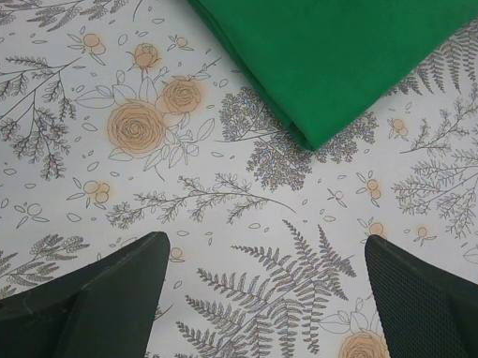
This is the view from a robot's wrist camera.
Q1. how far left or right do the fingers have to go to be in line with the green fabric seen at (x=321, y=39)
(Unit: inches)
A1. With respect to the gripper tips, the lateral displacement of the green fabric is 1.6 inches to the right.

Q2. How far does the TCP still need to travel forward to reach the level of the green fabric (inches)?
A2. For the fingertips to be even with the green fabric, the arm must advance 7.3 inches.

